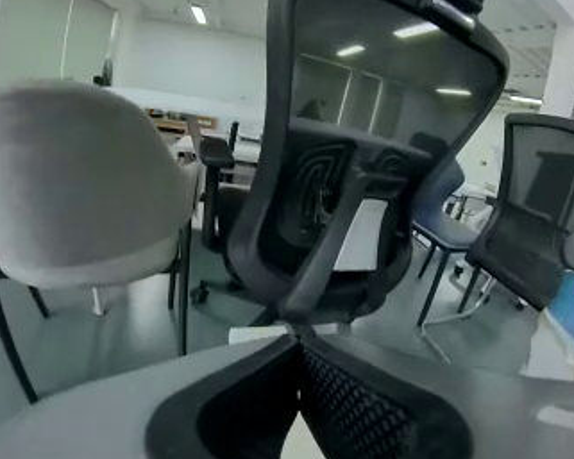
Depth check: is pixel 65,313 in front of pixel 326,234 from the camera's point of view?

nope

What depth would a depth sensor at the camera report for pixel 537,150? Tell me briefly.

Close to 25.6 in.

Is pixel 133,43 less than 300 in out from the lens?

yep

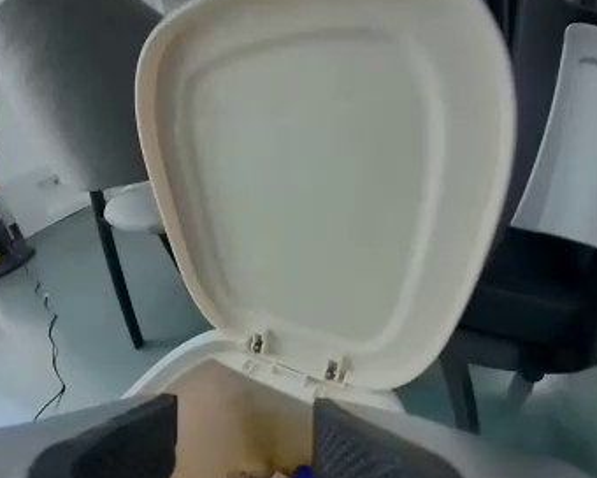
Depth check: is pixel 148,253 in front of pixel 183,224 from the camera's point of view?

nope

What depth would a depth sensor at the camera report for pixel 322,257? Tell me briefly.

Close to 5.9 in.

Is pixel 455,296 less than 2 in out from the lens?

nope

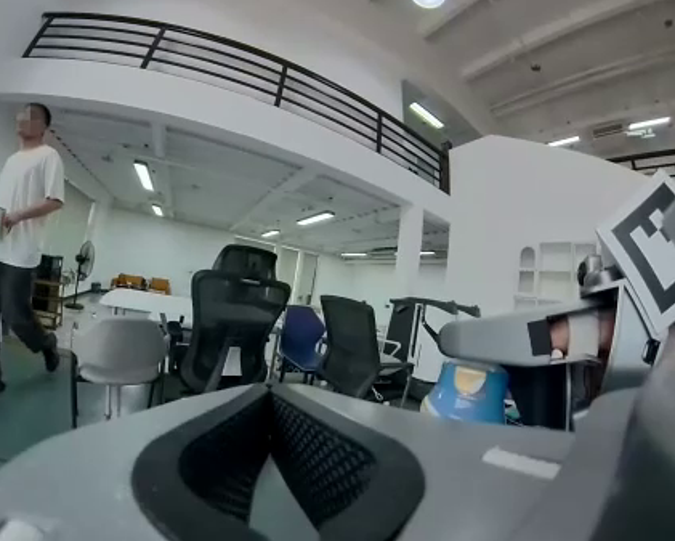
Depth check: is pixel 432,196 in front of pixel 403,333 from the camera's point of view?

nope

What depth would a depth sensor at the camera report for pixel 85,392? Tell me briefly.

Close to 37.5 in.

Is pixel 462,164 less than 370 in out from the lens?

yep

